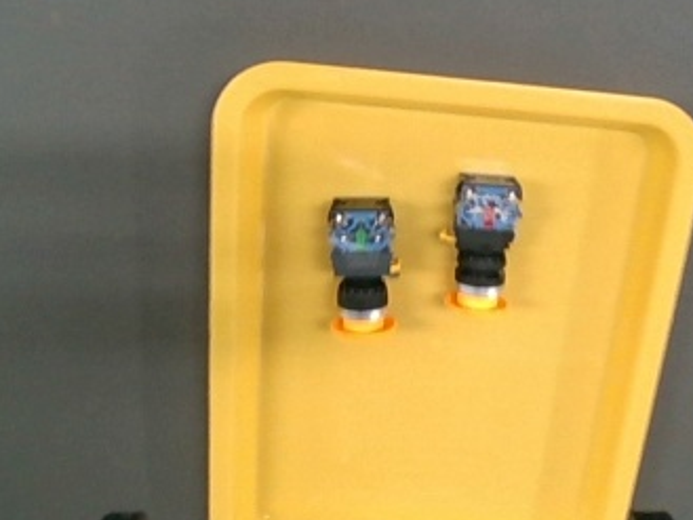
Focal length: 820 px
Operator: Okay, the spot at x=573, y=306 versus the spot at x=310, y=89: which one's closer to the camera?
Robot: the spot at x=310, y=89
Operator: What's the camera's distance to the spot at x=397, y=506 (centimeters)?
Robot: about 54.8 centimeters
Operator: Is the gap between the camera and the spot at x=382, y=396 smaller than 40 centimeters? Return a boolean.
Robot: false
